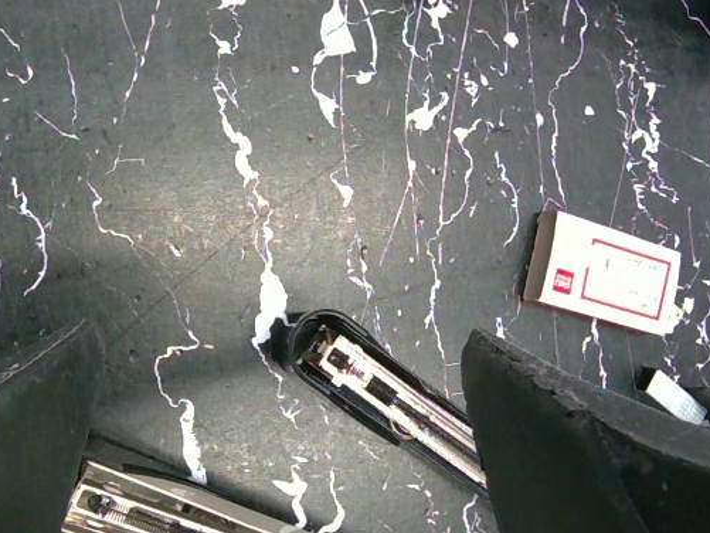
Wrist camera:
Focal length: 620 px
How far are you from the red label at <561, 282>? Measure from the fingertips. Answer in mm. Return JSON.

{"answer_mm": 158}

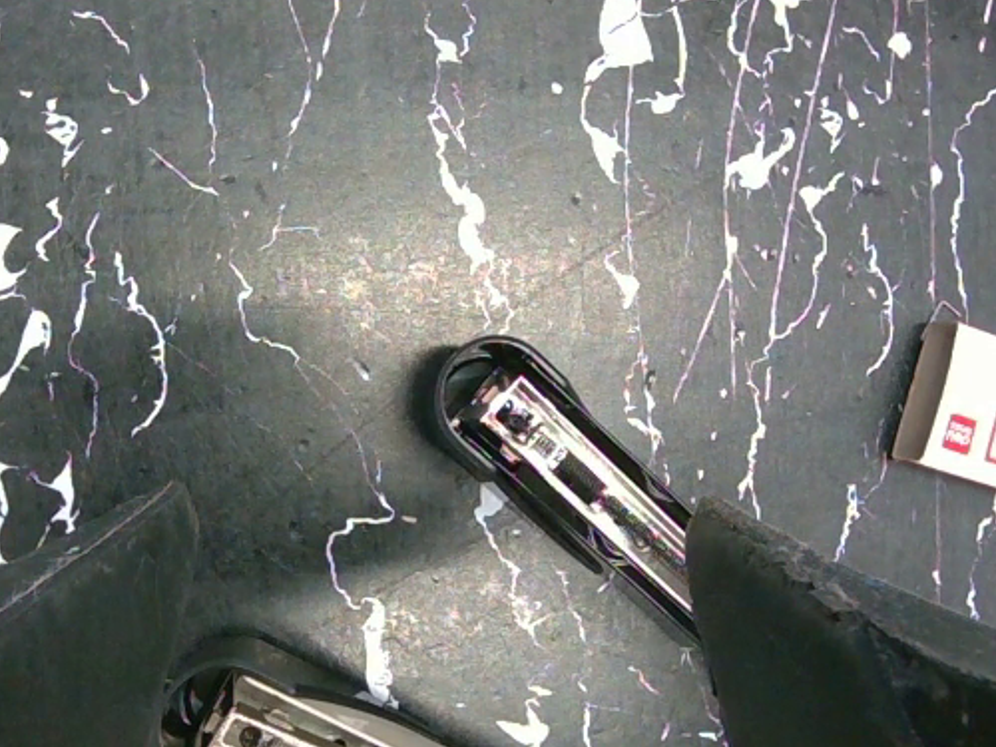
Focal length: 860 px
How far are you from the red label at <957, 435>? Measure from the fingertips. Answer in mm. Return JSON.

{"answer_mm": 159}

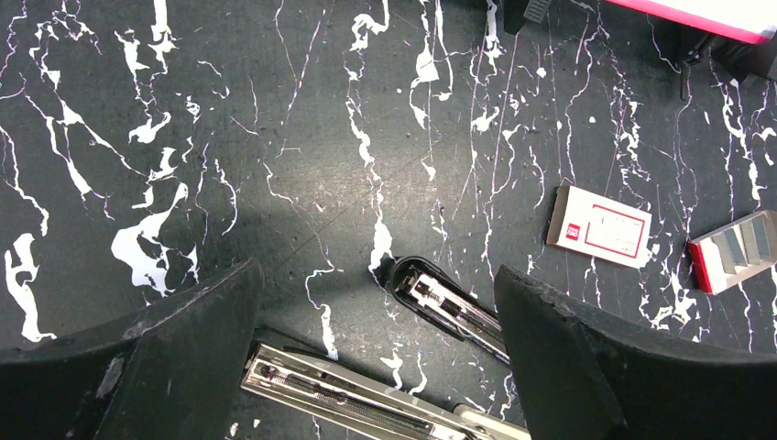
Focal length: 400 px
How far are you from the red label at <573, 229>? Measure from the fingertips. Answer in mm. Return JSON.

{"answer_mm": 161}

